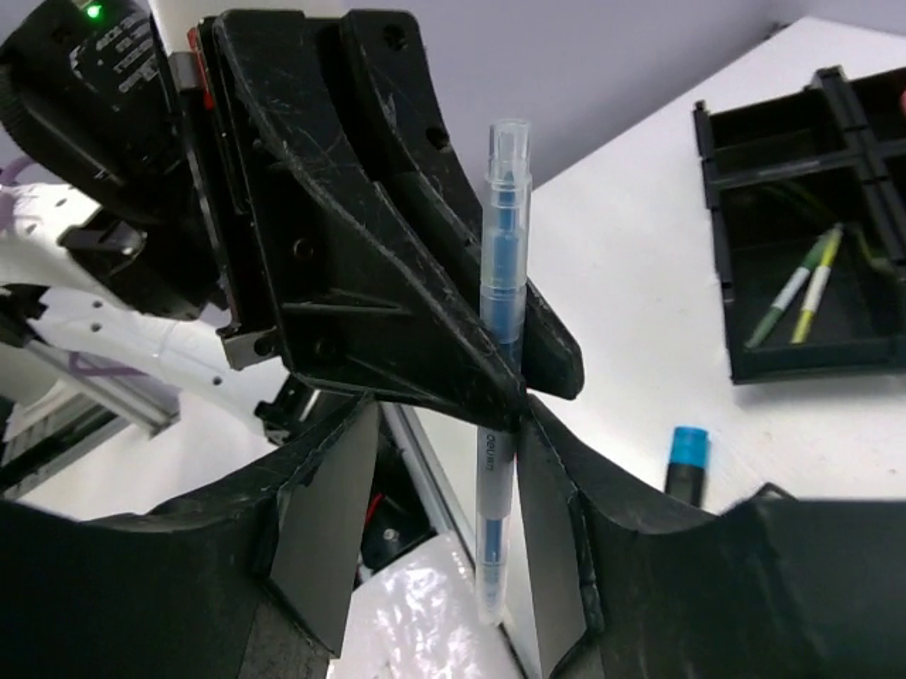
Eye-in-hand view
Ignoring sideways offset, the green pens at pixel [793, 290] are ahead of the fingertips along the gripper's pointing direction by 26 cm.
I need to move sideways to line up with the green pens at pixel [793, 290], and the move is 29 cm to the right.
